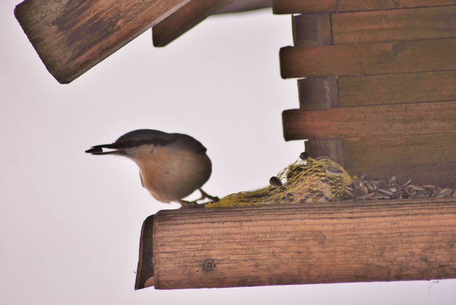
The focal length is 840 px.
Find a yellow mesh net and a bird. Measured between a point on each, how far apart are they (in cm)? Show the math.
Yellow mesh net: pixel (296, 185), depth ≈ 63.1 cm
Bird: pixel (165, 163), depth ≈ 70.7 cm
Offset across the image ≈ 10.6 cm
Depth offset = 70.7 - 63.1 = 7.6 cm
Straight-line distance = √(offset across the image² + depth offset²) = √(10.6² + 7.6²) = 13.0 cm
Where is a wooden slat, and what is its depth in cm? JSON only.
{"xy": [144, 256], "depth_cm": 56.3}
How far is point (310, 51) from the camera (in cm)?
65.5
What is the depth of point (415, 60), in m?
0.652
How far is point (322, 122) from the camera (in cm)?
65.9
